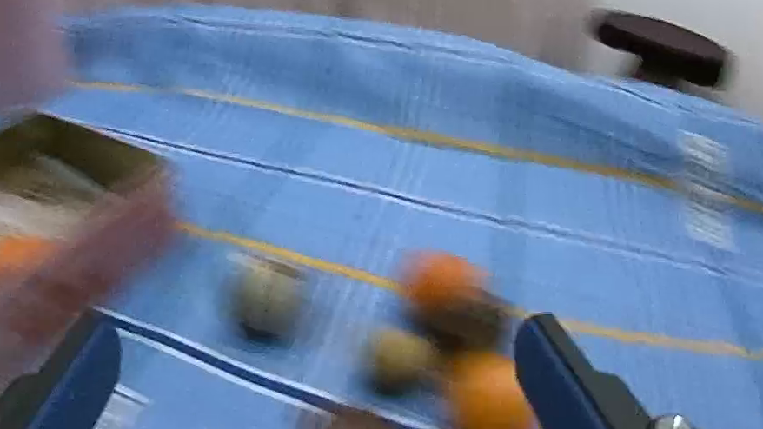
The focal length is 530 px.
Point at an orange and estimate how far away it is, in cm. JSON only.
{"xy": [438, 280], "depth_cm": 22.9}
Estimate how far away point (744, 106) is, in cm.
186.7
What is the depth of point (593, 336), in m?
0.226
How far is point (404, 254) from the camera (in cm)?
28.4
